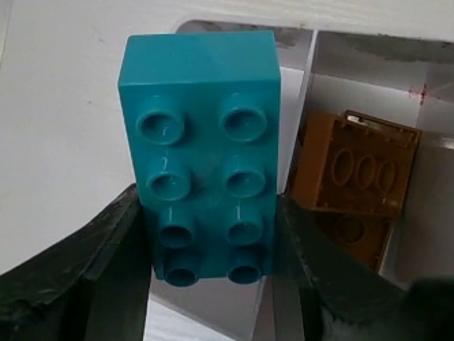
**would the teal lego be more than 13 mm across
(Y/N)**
Y

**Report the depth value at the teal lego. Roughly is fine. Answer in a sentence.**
Along the camera's viewing axis, the teal lego is 104 mm out.

